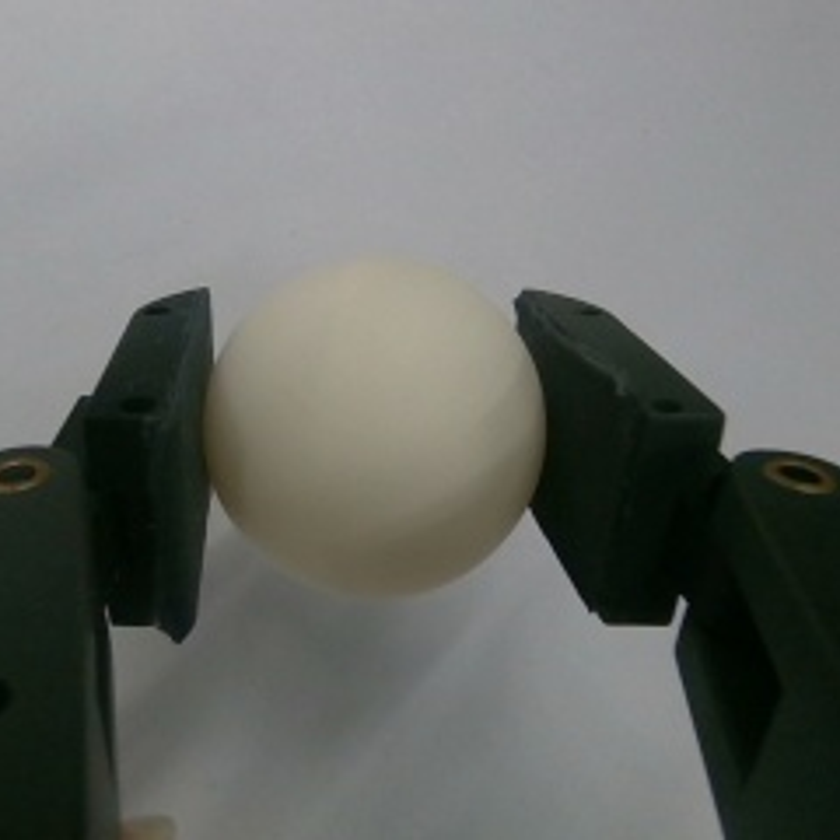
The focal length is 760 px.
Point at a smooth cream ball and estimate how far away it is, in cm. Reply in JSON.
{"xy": [372, 393], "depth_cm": 8.5}
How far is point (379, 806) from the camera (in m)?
0.115
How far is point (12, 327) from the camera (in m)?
0.140
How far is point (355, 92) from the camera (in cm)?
18.5
